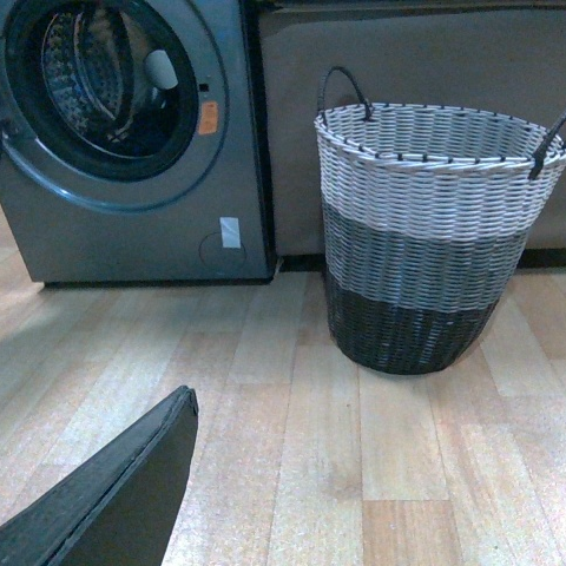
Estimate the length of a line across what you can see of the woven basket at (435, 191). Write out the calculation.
Physical size ~ 52.0 cm
Opposite edges: (408, 373), (450, 107)
Size in pixels = sqrt((450 - 408)**2 + (373 - 107)**2) = 269 px
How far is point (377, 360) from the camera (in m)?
0.869
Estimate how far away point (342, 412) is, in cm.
80.2
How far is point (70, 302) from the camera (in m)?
1.078
